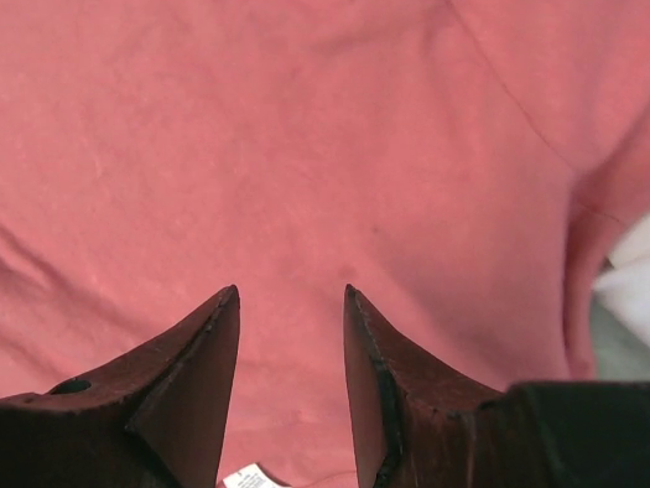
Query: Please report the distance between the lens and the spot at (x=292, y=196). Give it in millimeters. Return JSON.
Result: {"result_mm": 213}
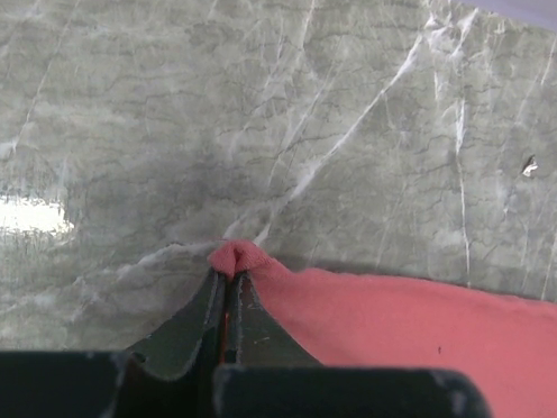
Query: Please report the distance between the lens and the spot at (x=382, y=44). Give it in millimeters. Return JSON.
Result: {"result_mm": 250}
